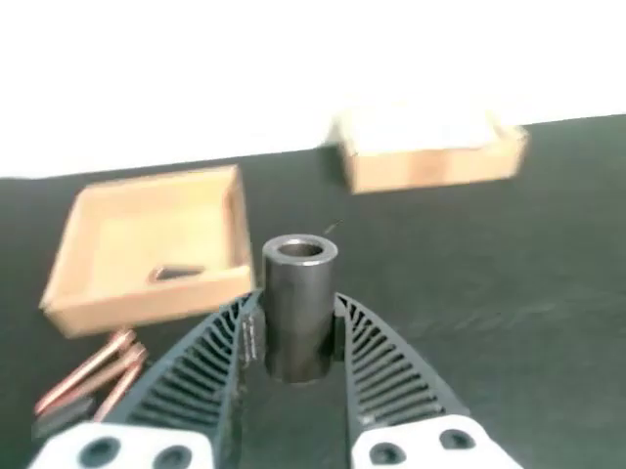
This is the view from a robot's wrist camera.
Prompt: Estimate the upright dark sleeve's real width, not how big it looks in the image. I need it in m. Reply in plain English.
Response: The real width of the upright dark sleeve is roughly 0.020 metres.

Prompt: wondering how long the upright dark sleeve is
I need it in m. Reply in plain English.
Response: In the real world, the longest dimension of the upright dark sleeve is about 0.042 metres.

